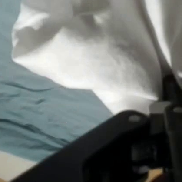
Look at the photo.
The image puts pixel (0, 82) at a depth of 49 inches.
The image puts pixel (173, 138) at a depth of 4 inches.
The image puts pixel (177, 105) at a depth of 5 inches.
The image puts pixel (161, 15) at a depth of 6 inches.
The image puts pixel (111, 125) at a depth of 5 inches.
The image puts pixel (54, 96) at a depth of 47 inches.
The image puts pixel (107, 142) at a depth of 4 inches.
